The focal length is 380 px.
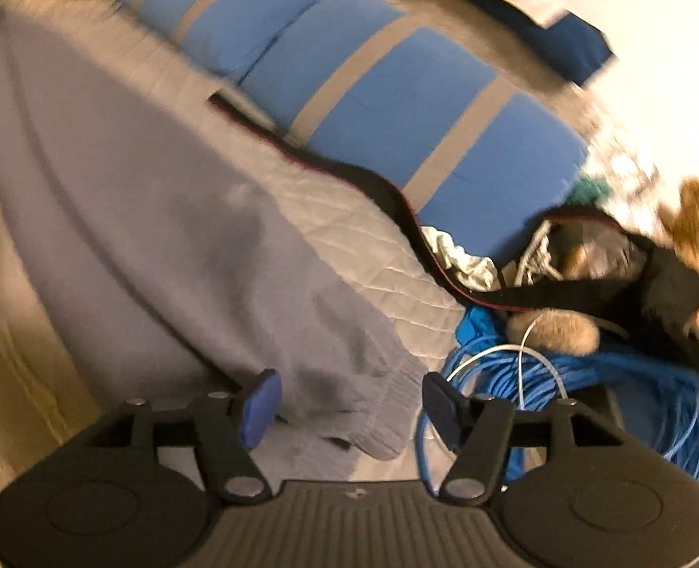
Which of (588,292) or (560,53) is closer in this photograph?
(588,292)

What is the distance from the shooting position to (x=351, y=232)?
0.468 m

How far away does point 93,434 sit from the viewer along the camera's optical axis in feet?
0.212

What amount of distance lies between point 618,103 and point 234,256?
78.7 cm

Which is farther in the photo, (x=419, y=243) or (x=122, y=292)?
(x=419, y=243)

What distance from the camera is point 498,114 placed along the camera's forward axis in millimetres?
541

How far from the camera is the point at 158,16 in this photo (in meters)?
0.616

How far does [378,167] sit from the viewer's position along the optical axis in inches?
23.03

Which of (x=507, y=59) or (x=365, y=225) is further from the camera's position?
(x=507, y=59)

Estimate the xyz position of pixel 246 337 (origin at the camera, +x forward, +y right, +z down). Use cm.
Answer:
(21.8, -6.2, 3.2)

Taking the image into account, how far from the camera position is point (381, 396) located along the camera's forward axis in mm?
224

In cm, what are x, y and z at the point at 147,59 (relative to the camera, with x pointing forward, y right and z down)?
(53.1, -37.7, -41.9)

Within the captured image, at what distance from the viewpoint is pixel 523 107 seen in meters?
0.539

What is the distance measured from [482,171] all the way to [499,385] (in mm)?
339

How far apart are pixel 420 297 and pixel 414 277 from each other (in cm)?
3.9

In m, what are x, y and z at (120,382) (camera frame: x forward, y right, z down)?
(0.177, -0.129, 0.055)

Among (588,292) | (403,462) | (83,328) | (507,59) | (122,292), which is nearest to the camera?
(83,328)

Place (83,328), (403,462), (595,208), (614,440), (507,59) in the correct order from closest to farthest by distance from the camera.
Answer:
(614,440), (83,328), (403,462), (595,208), (507,59)

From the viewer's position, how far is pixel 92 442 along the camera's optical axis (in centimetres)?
6.3

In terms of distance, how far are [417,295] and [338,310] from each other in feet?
0.742

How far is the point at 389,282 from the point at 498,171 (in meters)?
0.280

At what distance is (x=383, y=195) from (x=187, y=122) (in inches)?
12.48

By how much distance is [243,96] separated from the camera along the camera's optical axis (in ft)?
2.104
